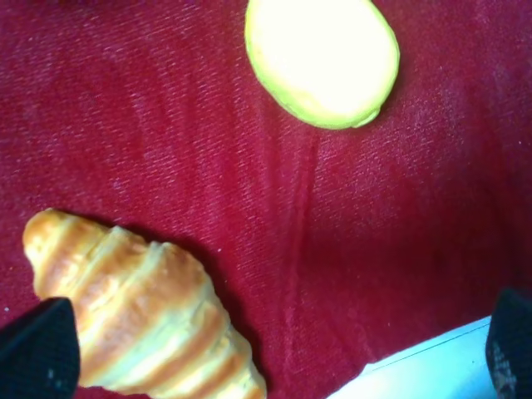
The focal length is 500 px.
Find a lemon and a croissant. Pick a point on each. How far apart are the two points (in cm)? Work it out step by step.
Lemon: pixel (324, 56), depth ≈ 24.1 cm
Croissant: pixel (158, 337), depth ≈ 25.0 cm
Difference in the image plane ≈ 15.8 cm
Depth difference = 25.0 - 24.1 = 0.9 cm
Straight-line distance = sqrt(difference in the image plane^2 + depth difference^2) = sqrt(15.8^2 + 0.9^2) = 15.8 cm
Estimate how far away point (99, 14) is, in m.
0.271
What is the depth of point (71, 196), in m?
0.282
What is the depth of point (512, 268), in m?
0.325
